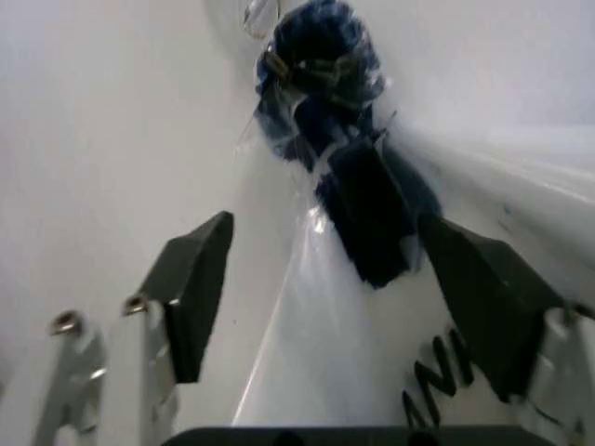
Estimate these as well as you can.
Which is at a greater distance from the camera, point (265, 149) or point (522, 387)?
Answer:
Point (265, 149)
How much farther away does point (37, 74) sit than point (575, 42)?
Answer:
14.3 cm
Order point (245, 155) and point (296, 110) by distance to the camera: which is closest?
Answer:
Point (296, 110)
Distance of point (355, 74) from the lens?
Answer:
11.6 cm
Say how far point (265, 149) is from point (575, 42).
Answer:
13.3 cm
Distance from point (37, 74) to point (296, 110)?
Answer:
25.4 cm
